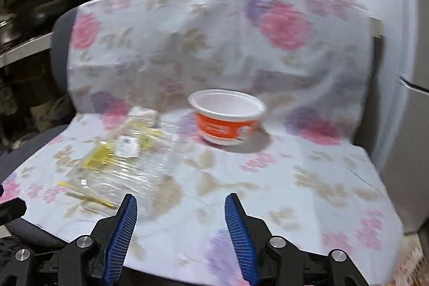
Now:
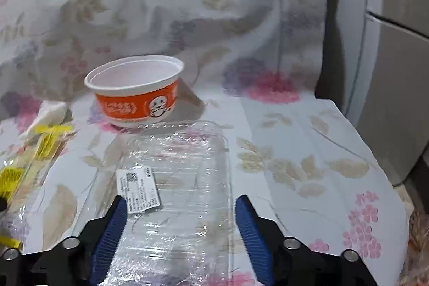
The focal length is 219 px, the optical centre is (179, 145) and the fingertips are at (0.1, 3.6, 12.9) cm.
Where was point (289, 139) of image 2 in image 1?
[328, 170]
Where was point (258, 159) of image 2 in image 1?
[306, 180]
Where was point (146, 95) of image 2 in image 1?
[237, 123]
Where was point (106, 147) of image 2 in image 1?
[199, 155]
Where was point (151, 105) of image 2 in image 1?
[238, 130]
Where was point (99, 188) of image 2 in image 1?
[198, 183]
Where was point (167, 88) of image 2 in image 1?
[252, 121]
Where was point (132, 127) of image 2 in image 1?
[220, 143]
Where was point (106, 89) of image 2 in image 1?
[208, 111]
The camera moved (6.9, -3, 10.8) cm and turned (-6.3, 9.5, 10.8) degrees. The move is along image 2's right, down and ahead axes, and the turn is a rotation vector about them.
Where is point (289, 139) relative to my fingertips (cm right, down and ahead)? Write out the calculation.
Same point in image 1: (328, 170)
Lens distortion: large, but it mostly cancels out here
Corrected for the turn = (328, 170) rotated by (6.3, -9.5, -10.8) degrees = (280, 122)
Disparity in y = 122 − 139 = -17 px
Pixels from centre = 122 − 145 = -23 px
Depth = (focal length × move down − pixels from centre × move ahead) ÷ disparity = (219 × (-3) − (-23) × 10.8) ÷ (-17) = (-657 − (-248.4)) ÷ (-17) = -408.6 ÷ (-17) = 24.0 cm
Right of the camera ≈ 13.2 cm
Down from the camera ≈ -0.7 cm
From the fingertips = (right, down, depth) − fingertips = (13.2, -0.7, 24.0) − (0.1, 3.6, 12.9) = (13.1, -4.3, 11.1) cm
If I closed now, would that point be between the fingertips? no
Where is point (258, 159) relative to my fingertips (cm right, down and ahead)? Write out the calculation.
Same point in image 1: (306, 180)
Lens distortion: large, but it mostly cancels out here
Corrected for the turn = (306, 180) rotated by (6.3, -9.5, -10.8) degrees = (263, 135)
Disparity in y = 135 − 159 = -24 px
Pixels from centre = 135 − 145 = -10 px
Depth = (focal length × move down − pixels from centre × move ahead) ÷ disparity = (219 × (-3) − (-10) × 10.8) ÷ (-24) = (-657 − (-108)) ÷ (-24) = -549 ÷ (-24) = 22.9 cm
Right of the camera ≈ 8.7 cm
Down from the camera ≈ 1.6 cm
From the fingertips = (right, down, depth) − fingertips = (8.7, 1.6, 22.9) − (0.1, 3.6, 12.9) = (8.6, -2.0, 10.0) cm
If I closed now, would that point be between the fingertips? no
